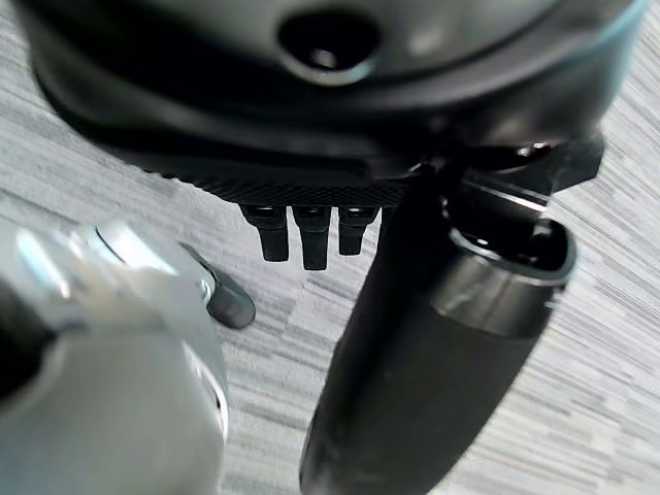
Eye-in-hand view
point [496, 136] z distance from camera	5.9 centimeters
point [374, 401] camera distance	8.2 centimeters
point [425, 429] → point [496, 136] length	7.0 centimeters
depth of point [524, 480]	76.4 centimeters
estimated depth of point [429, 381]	7.4 centimeters
